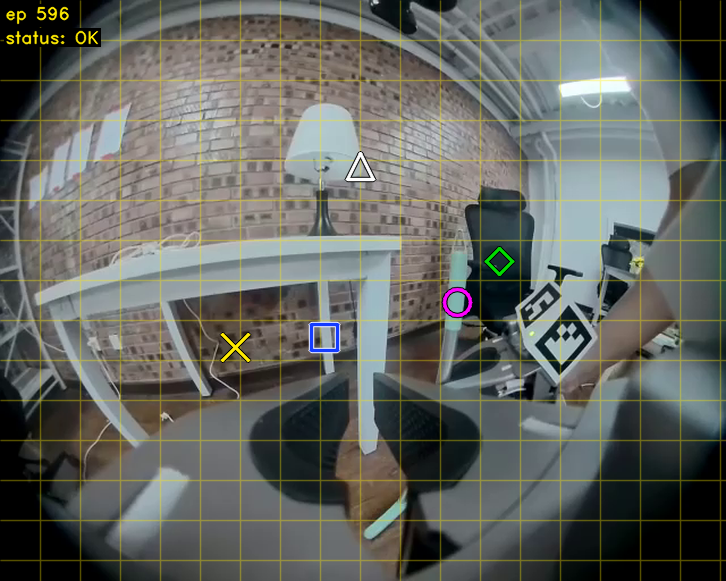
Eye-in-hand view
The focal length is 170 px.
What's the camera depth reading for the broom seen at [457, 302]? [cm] about 17.4 centimeters
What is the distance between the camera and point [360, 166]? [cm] about 41.1 centimeters
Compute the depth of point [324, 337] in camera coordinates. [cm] about 86.6 centimeters
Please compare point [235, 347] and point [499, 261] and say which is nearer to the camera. point [235, 347]
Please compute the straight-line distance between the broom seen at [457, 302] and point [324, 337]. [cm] about 78.9 centimeters
